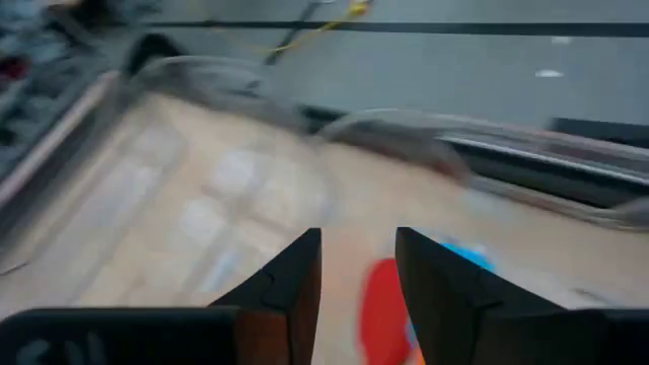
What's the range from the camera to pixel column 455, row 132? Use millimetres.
222 millimetres.
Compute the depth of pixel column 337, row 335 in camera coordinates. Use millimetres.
209 millimetres.
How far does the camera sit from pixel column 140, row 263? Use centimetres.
31.7 centimetres.
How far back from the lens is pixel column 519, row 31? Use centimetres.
133.0 centimetres.
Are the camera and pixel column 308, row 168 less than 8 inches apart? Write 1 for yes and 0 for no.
0
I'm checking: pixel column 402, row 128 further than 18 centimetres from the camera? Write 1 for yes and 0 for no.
1
